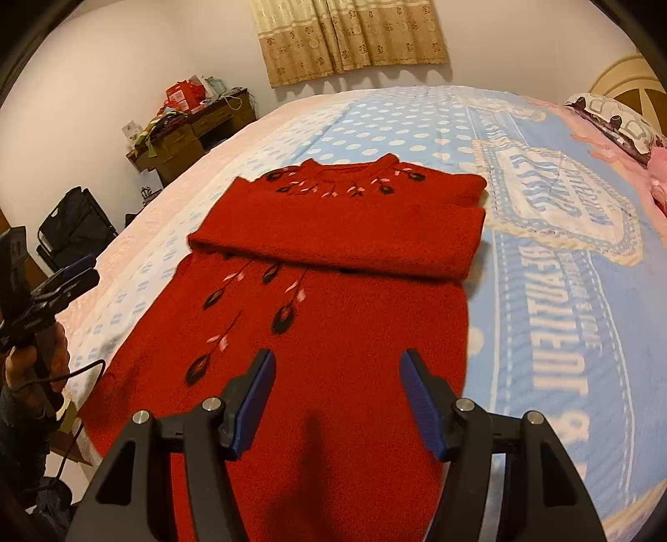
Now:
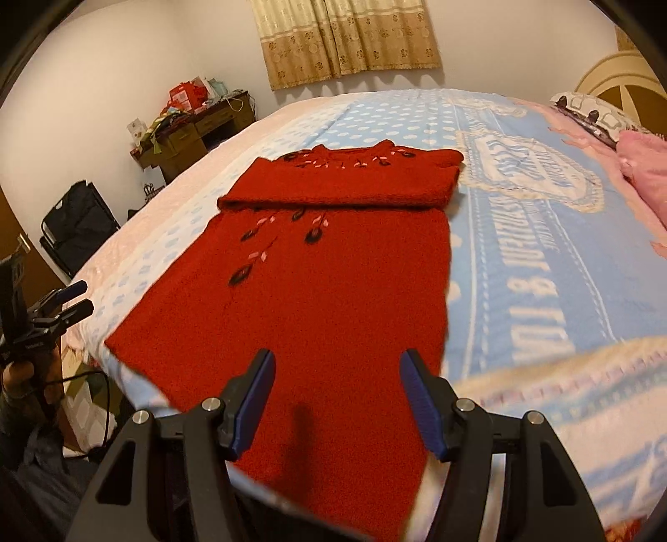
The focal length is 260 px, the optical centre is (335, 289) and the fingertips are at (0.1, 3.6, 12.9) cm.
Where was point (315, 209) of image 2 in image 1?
[292, 266]
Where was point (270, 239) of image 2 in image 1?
[235, 312]
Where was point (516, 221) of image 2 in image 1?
[553, 294]
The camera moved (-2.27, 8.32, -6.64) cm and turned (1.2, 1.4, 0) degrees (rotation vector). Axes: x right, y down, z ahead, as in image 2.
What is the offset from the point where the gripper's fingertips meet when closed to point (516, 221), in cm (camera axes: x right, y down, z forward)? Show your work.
In image 1: (553, 294)
Lens distortion: too large to triangulate
Depth by eye ~ 22.7 cm
Right of the camera ~ 19.9 cm
Down from the camera ~ -7.4 cm
Offset = (right, down, depth) - fingertips = (19.9, -7.4, 22.7) - (0.1, 3.6, 12.9) = (19.8, -11.0, 9.8) cm
If I closed now, would that point be between the fingertips? no
